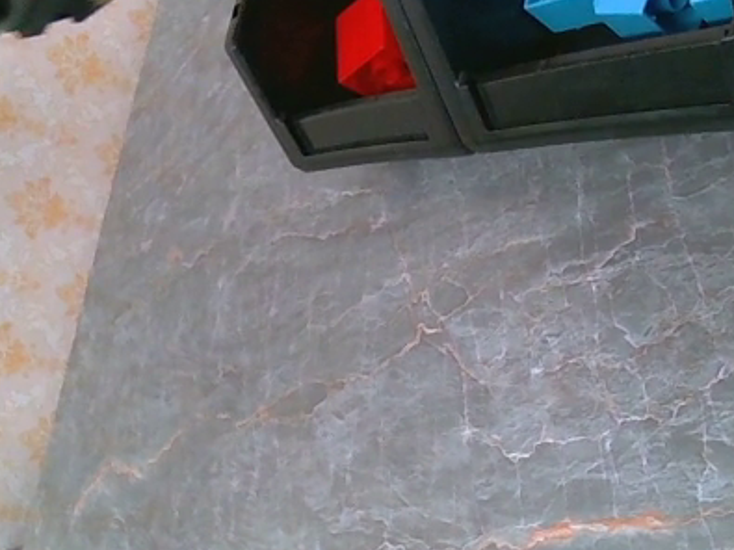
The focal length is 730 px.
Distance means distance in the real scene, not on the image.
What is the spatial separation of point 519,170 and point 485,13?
6.1 cm

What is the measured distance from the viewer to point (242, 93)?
51.0 cm

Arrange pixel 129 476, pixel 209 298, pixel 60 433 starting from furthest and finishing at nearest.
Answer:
pixel 60 433 → pixel 129 476 → pixel 209 298

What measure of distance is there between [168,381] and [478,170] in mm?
279

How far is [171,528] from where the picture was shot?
1.446 ft

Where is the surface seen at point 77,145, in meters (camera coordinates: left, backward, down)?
(0.275, -0.741, -0.123)

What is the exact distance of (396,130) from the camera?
301 mm

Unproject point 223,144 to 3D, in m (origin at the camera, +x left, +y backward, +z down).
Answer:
(0.096, -0.515, -0.088)

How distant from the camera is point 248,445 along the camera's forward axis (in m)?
0.396

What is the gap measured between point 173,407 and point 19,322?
30.7 centimetres

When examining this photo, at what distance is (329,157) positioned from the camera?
344mm

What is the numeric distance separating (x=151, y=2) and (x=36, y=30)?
56.9 centimetres

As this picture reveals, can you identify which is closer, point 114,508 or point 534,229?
point 534,229

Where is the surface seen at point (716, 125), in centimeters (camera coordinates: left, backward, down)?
(-9.6, -19.3, -4.2)

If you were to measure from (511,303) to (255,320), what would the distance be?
0.190 m

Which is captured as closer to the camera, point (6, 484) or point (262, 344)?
point (262, 344)

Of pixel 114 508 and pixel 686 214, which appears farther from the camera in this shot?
pixel 114 508

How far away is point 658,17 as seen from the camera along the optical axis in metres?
0.222

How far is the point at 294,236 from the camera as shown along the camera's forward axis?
0.412 meters

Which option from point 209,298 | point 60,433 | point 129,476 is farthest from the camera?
point 60,433

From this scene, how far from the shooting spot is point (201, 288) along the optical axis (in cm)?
48.7

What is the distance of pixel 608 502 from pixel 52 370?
2.064 feet

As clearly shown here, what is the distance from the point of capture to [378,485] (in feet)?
1.010
